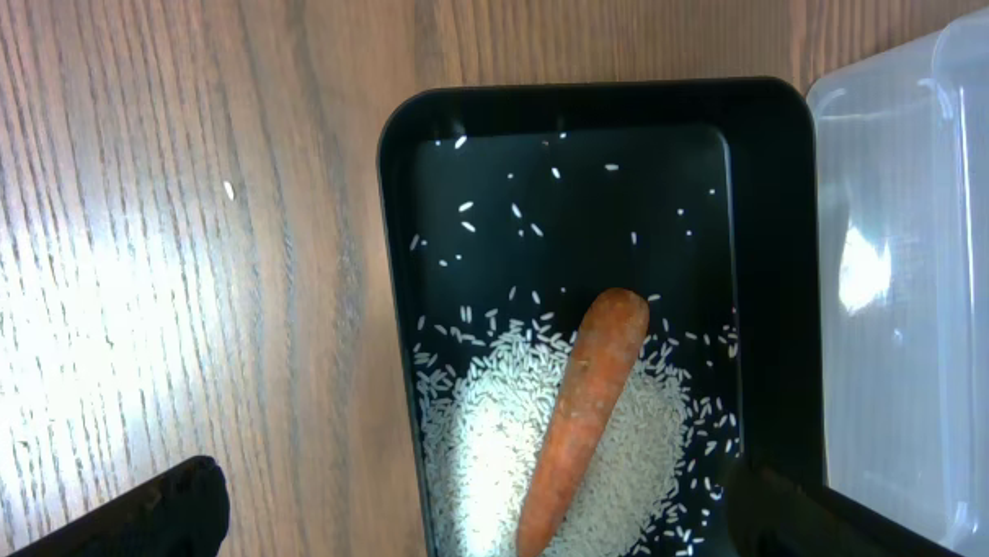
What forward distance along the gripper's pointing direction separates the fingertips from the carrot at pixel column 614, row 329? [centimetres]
12.3

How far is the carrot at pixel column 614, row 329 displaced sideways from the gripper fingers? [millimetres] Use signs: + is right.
61

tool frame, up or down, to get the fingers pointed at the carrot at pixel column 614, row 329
down

